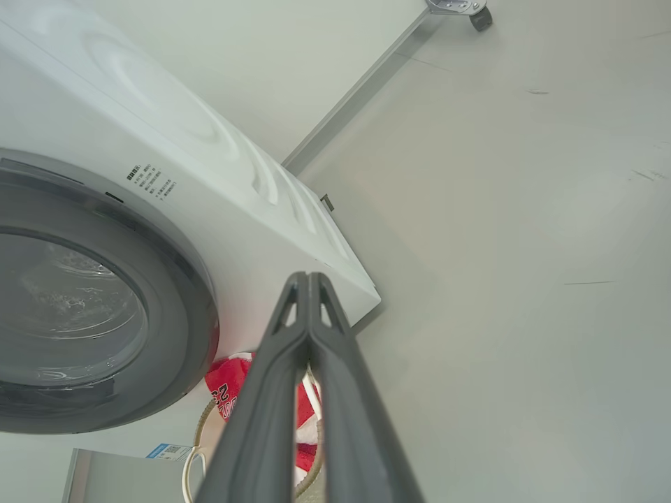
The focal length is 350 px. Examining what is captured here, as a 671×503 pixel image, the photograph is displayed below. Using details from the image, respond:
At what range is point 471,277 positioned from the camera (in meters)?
0.53

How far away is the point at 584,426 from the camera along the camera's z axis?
375 millimetres

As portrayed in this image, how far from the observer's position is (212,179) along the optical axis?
0.38 metres

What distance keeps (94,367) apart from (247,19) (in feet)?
2.56

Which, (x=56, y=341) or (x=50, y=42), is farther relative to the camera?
(x=56, y=341)

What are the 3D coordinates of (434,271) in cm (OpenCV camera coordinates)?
(15.6, 3.3, 58.0)

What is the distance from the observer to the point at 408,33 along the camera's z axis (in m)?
0.93

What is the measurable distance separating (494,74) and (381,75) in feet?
1.24

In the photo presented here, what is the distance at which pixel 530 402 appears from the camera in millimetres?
415

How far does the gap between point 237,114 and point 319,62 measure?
0.821 ft

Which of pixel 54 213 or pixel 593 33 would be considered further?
pixel 593 33

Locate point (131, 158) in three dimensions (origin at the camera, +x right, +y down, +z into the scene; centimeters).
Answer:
(-20.3, -9.2, 31.9)

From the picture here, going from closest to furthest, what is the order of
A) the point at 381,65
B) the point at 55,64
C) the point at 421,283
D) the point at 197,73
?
the point at 55,64, the point at 421,283, the point at 197,73, the point at 381,65

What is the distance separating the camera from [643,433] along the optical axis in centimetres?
34.4

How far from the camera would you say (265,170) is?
2.123 feet

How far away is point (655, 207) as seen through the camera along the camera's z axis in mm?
431

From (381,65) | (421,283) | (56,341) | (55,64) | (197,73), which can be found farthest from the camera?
(381,65)

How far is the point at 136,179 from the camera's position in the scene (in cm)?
33.2

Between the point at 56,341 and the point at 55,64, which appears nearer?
the point at 55,64

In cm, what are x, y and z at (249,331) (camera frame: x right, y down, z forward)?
(-13.1, 12.2, 51.3)

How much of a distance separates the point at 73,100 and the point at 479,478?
1.874ft

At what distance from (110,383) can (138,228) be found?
0.27 meters

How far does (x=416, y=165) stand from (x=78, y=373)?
698 millimetres
